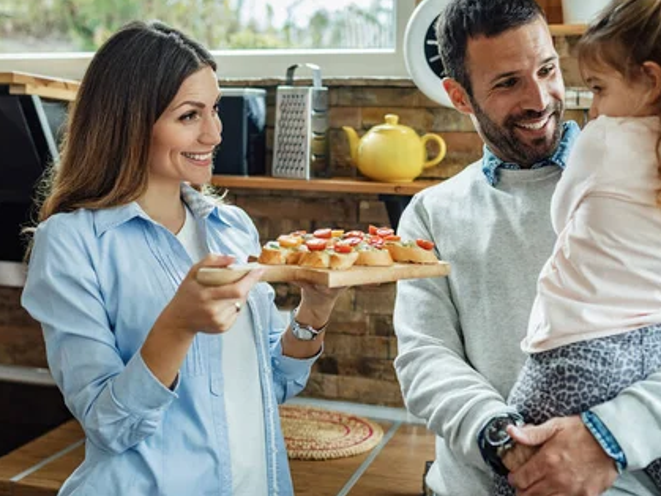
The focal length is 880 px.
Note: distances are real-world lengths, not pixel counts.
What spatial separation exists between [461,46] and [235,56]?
3.80 feet

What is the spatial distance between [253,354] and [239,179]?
30.5 inches

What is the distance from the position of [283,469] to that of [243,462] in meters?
0.10

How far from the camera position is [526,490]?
1165mm

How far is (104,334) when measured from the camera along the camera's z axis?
137 centimetres

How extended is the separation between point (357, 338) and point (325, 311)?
872 millimetres

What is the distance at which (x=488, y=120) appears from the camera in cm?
143

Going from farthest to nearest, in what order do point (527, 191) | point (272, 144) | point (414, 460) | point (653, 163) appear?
point (272, 144) > point (414, 460) > point (527, 191) > point (653, 163)

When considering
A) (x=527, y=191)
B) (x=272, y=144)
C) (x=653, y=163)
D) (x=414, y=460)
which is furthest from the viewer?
(x=272, y=144)

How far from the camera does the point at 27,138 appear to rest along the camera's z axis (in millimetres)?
2274

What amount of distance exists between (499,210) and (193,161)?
51 cm

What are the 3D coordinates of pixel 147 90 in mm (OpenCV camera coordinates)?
(-294, -252, 1437)

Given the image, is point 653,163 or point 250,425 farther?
point 250,425

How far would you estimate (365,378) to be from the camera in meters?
2.42

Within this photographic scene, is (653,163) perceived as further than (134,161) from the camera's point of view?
No

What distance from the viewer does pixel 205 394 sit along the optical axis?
57.8 inches

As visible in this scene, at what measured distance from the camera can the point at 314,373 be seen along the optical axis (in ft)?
8.12

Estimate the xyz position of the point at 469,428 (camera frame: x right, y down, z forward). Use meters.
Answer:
(0.20, 0.26, 1.24)

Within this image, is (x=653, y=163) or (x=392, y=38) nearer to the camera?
(x=653, y=163)

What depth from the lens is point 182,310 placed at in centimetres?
122

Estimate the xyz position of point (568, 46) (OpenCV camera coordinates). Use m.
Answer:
(0.58, -0.49, 2.13)

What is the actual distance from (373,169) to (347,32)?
0.53 meters

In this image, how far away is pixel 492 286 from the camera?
140cm
